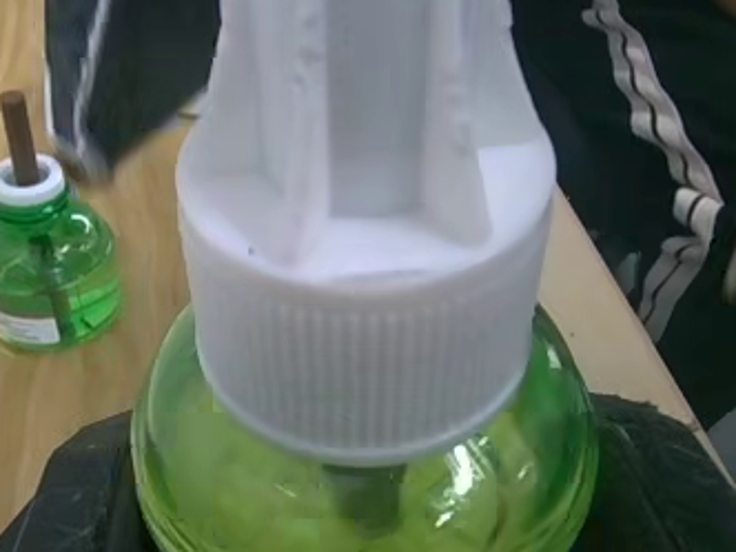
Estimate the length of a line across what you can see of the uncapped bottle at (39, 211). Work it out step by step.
Actual span ≈ 6.4 cm
Edge pixels: (32, 133), (53, 347)
Span in the image = √((53 - 32)² + (347 - 133)²) = 215 px
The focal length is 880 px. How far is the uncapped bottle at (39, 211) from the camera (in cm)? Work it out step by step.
Distance from the camera = focal length × actual span / span in the image = 880 × 6.4 / 215 = 26.2 cm
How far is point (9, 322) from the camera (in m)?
0.266
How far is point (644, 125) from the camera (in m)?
0.752
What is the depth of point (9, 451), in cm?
24.1
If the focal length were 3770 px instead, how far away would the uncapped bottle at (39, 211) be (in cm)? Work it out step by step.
Distance from the camera = focal length × actual span / span in the image = 3770 × 6.4 / 215 = 112.2 cm
